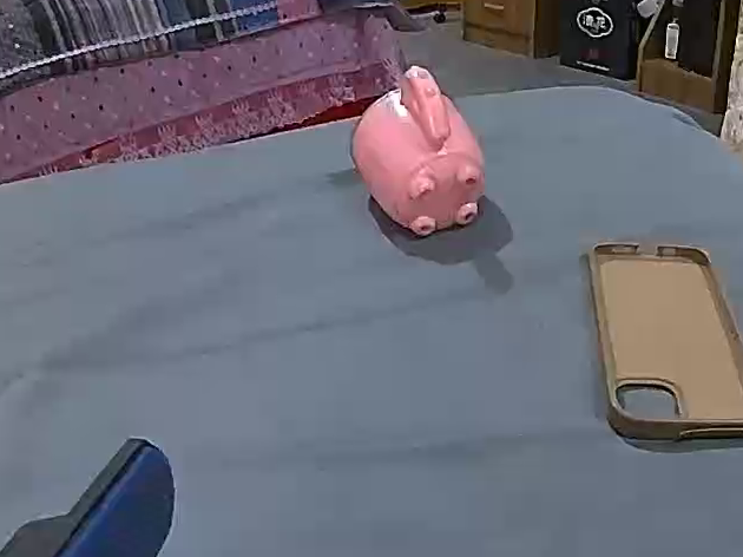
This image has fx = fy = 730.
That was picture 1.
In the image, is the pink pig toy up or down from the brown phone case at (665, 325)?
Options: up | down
up
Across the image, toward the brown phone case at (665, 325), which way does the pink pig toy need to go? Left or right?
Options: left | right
right
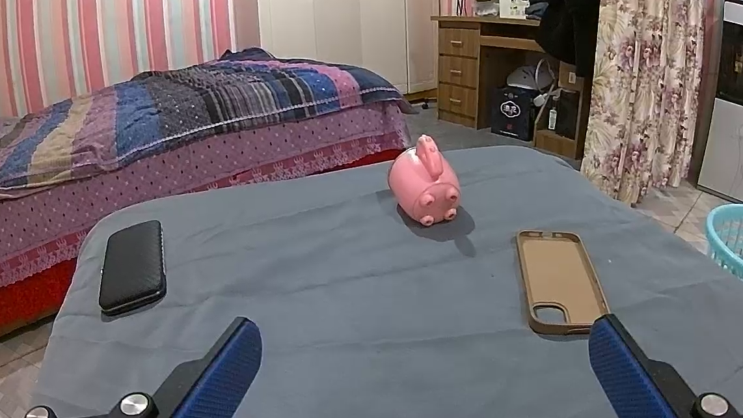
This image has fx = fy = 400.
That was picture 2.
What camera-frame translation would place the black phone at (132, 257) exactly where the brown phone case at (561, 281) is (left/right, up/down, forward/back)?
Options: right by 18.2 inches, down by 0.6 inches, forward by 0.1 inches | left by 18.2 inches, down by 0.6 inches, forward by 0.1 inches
right by 18.2 inches, down by 0.6 inches, forward by 0.1 inches
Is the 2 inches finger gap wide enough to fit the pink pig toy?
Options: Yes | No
No
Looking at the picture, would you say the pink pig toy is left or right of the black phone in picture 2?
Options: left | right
right
